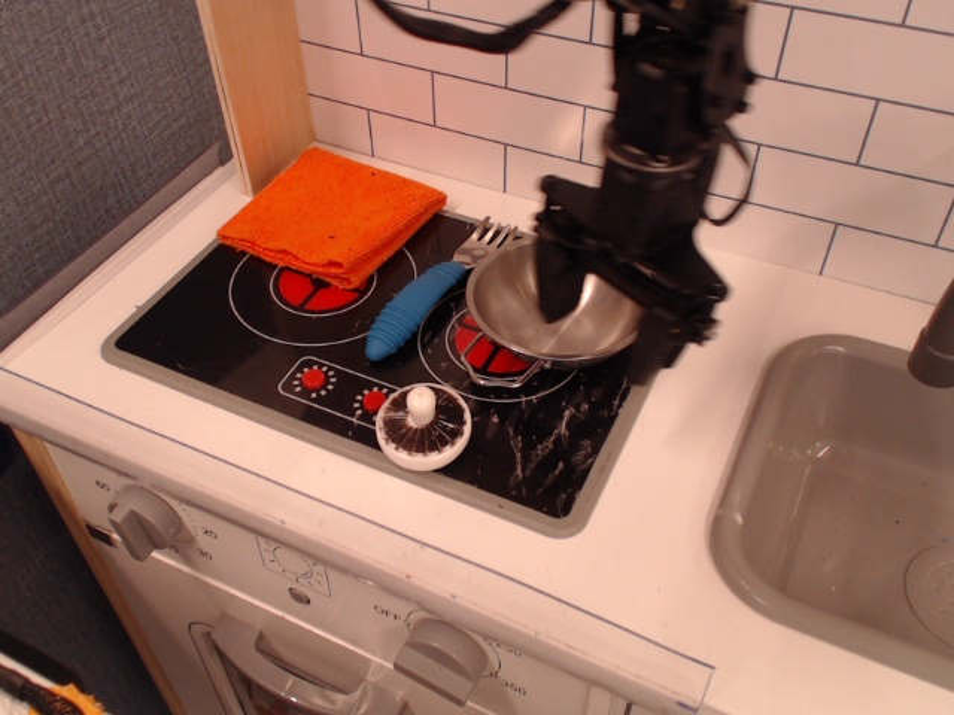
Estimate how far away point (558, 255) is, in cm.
42.1
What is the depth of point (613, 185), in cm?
37.6
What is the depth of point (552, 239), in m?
0.417
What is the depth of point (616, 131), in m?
0.361
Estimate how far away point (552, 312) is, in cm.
44.8
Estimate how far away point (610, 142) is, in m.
0.363
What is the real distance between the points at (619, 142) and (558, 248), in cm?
6.8
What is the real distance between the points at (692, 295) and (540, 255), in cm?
7.8
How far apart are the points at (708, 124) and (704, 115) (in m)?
0.007
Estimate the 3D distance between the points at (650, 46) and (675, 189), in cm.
5.8
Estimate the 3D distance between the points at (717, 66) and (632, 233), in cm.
8.0
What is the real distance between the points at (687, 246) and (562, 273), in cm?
6.5
